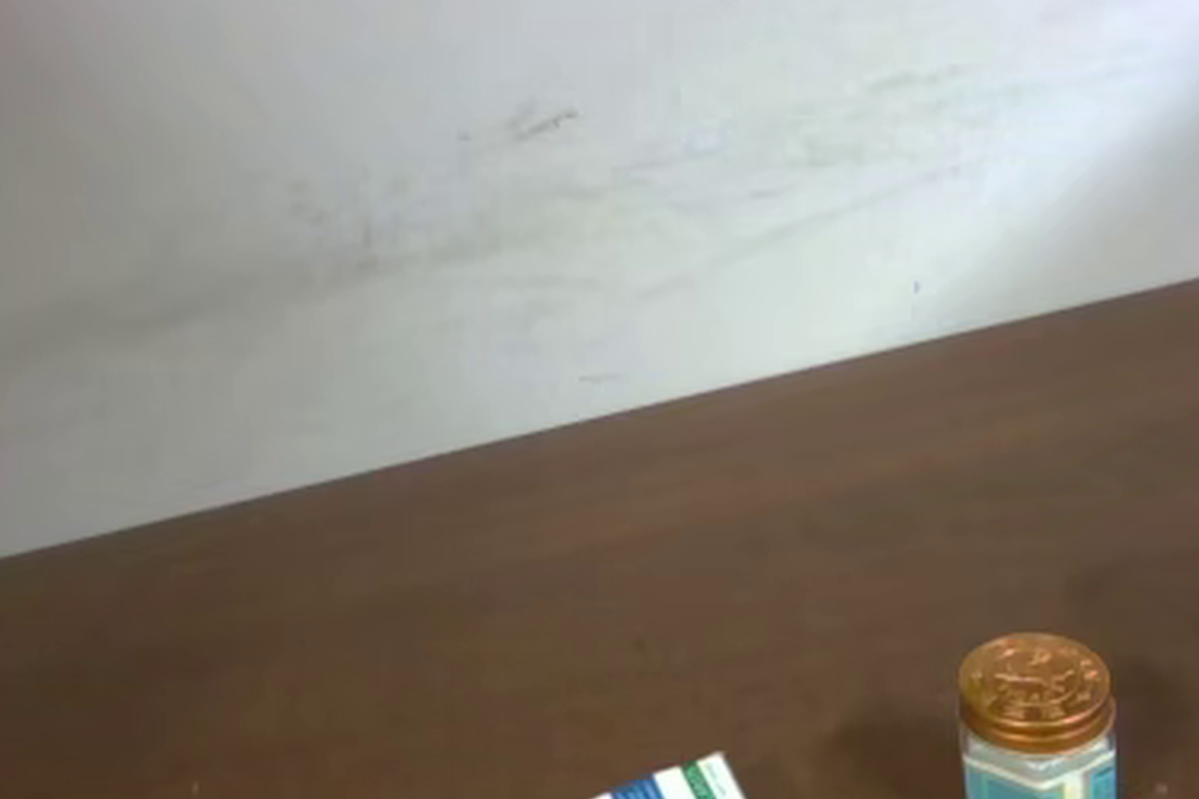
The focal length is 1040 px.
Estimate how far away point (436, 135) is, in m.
0.562
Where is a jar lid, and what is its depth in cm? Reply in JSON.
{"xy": [1031, 679], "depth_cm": 27.9}
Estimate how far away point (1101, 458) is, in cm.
46.3
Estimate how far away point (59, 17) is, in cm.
53.4
